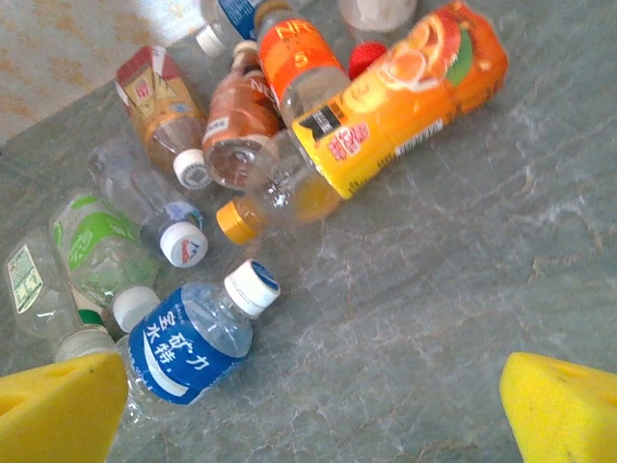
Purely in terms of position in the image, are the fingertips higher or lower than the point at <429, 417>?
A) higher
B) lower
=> A)
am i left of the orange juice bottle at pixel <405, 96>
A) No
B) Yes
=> B)
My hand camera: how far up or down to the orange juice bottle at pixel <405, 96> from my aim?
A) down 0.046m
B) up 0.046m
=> B)
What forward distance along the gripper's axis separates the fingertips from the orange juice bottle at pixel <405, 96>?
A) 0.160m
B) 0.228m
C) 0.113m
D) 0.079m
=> A)
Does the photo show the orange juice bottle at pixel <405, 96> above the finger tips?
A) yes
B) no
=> A)
